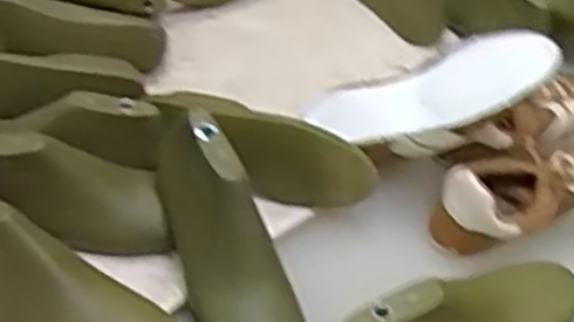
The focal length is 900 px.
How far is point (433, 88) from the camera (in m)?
0.81
